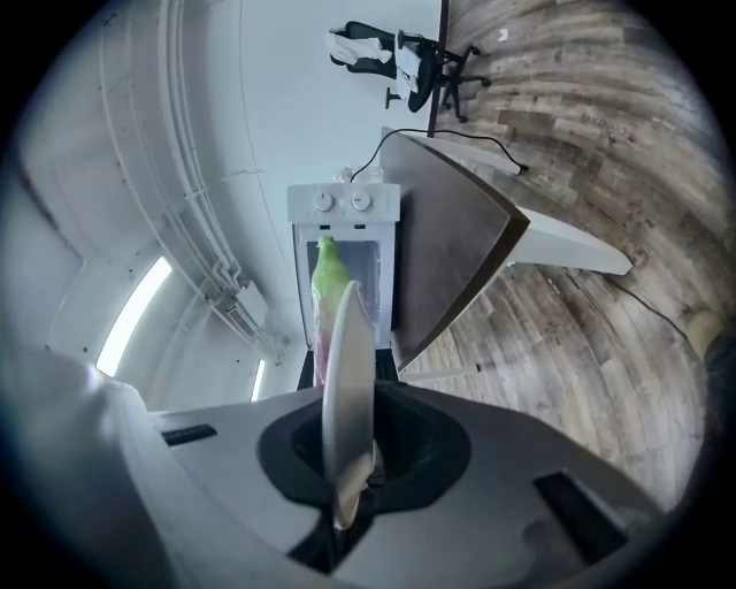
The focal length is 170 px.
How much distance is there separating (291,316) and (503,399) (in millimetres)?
4357

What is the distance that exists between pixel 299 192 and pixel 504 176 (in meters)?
1.096

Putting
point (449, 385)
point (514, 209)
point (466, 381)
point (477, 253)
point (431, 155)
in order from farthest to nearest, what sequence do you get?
point (449, 385) → point (466, 381) → point (431, 155) → point (477, 253) → point (514, 209)

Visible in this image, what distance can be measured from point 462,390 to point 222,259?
3335 millimetres

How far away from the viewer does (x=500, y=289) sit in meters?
0.911

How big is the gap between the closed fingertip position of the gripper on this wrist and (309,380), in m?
0.327

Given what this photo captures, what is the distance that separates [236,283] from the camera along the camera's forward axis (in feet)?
8.240

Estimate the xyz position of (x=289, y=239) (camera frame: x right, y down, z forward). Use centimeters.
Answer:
(-127.5, -83.7, 256.6)

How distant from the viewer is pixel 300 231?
369 millimetres

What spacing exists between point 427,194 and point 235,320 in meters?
3.485

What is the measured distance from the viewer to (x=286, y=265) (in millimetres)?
2945

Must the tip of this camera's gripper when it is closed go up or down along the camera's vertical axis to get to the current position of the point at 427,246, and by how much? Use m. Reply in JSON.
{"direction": "up", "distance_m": 0.123}

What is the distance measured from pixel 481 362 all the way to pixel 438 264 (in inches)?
48.38

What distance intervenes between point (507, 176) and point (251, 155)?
2586 millimetres

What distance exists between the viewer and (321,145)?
5.288 feet

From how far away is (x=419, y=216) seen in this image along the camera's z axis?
278 millimetres

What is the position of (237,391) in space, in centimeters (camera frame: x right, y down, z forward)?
(-268.2, 201.9, 275.7)

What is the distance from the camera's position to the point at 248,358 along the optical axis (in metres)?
3.322

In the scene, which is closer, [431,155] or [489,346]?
[431,155]

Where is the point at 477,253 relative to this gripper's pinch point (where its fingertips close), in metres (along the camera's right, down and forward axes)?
(0.107, -0.089, 0.037)

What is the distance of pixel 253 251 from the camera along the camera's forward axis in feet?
8.682

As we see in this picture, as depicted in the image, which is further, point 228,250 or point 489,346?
point 228,250

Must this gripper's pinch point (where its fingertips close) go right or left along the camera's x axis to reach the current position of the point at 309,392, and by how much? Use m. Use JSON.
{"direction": "left", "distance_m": 0.025}

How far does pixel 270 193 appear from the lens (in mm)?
1980

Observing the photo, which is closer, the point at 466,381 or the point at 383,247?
the point at 383,247

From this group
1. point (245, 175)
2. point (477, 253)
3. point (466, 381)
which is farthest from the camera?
point (245, 175)

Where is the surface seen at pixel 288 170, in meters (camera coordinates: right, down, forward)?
(-1.007, -1.508, 1.787)
